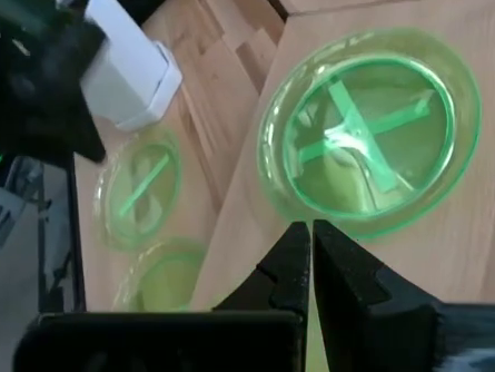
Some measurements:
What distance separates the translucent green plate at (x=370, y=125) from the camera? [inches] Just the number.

10

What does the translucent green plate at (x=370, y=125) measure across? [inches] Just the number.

6

